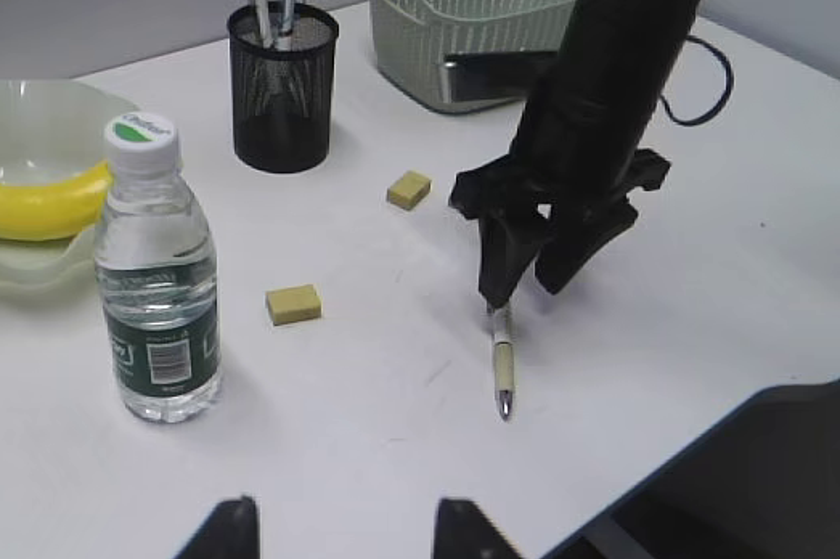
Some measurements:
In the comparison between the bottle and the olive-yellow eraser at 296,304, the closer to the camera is the bottle.
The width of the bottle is 6 cm.
